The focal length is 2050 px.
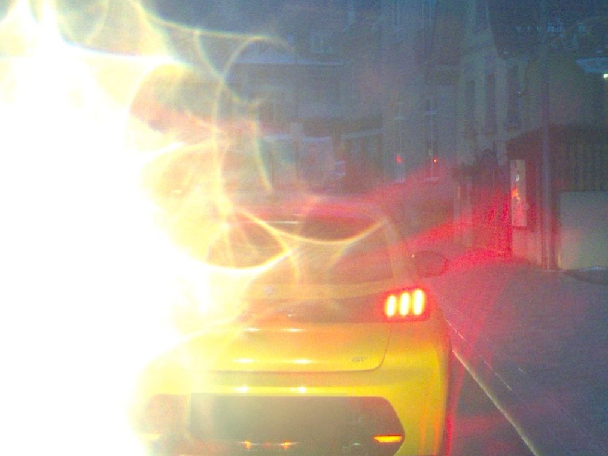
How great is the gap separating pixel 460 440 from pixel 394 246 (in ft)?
2.91

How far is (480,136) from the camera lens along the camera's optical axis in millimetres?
48594

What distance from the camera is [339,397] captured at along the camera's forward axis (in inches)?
345

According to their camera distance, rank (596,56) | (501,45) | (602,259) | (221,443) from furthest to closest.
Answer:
(501,45) > (596,56) > (602,259) > (221,443)

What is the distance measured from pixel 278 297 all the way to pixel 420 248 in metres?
0.87

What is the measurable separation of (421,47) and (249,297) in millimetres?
52515

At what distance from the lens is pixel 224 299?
8.86 m

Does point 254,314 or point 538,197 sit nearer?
point 254,314

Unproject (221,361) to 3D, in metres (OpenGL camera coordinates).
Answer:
(-0.35, -0.57, -8.81)

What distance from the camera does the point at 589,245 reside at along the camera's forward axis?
100ft

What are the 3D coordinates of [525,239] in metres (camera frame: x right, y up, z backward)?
(3.85, -0.19, -35.65)

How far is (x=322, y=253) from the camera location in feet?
29.4

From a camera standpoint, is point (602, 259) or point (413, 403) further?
point (602, 259)

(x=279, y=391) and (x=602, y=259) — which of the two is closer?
(x=279, y=391)

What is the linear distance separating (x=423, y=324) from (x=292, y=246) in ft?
2.18

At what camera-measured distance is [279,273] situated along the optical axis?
29.0 ft

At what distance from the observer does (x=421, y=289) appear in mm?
9022

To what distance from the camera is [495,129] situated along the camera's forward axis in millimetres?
47073

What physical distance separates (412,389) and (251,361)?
0.71 meters

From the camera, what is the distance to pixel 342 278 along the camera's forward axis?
888 cm

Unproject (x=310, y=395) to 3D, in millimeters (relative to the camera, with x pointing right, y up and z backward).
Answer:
(28, -712, -8802)

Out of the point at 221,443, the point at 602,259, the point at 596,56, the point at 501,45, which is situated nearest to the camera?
the point at 221,443

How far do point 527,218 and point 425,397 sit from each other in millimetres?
26851
